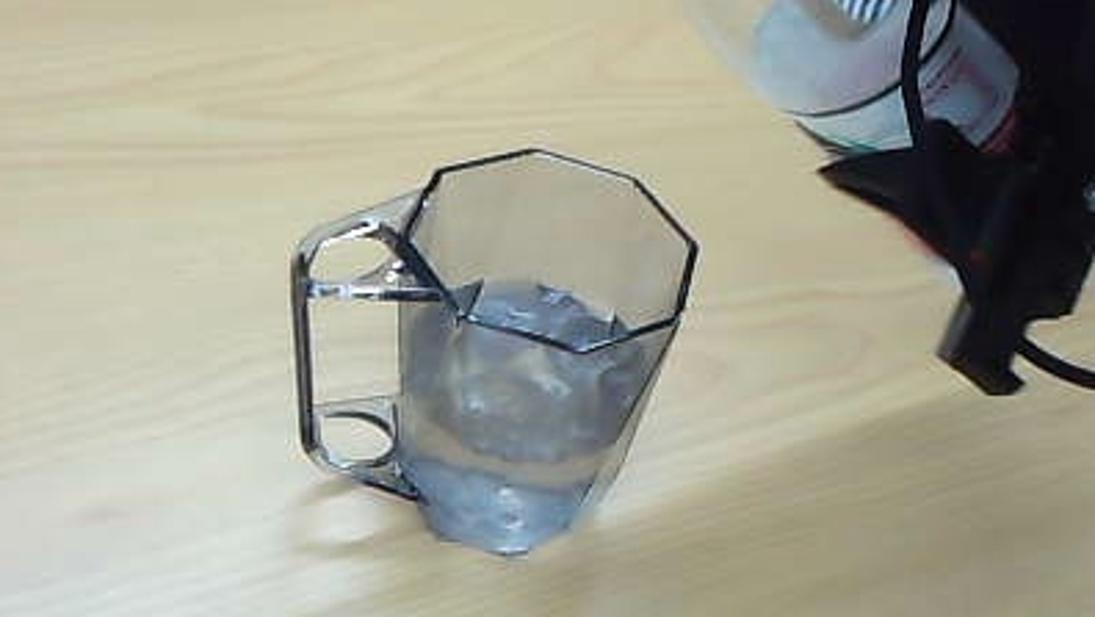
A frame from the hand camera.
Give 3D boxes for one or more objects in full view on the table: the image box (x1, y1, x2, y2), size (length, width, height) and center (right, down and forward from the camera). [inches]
1. clear glass mug: [293, 149, 697, 553], [3.9, 2.9, 4.1], [-0.7, 0.6, 14.8] in

